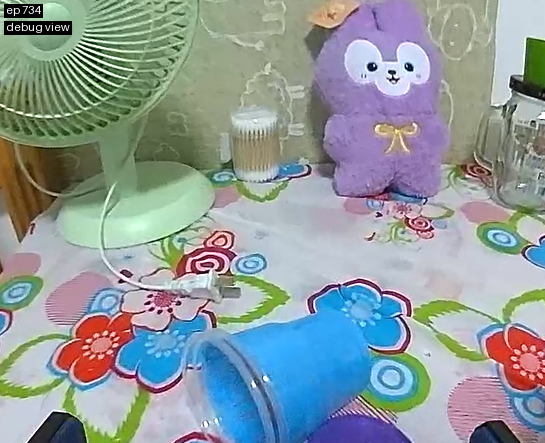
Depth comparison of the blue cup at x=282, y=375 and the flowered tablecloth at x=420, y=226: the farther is the flowered tablecloth.
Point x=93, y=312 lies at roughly 33.5 cm from the camera.
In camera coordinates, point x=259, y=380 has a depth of 18.9 cm.
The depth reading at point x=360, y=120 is 45.8 cm.
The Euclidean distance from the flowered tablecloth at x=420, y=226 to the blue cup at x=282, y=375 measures 28.3 cm.
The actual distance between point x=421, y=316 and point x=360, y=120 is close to 22.4 cm.
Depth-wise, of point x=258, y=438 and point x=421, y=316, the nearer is point x=258, y=438.
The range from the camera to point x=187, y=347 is 29.9 cm.
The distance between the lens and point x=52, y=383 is 27.1 cm.
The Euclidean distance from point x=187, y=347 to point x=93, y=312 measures 9.1 cm.
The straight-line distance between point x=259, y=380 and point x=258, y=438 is 6.0 cm.
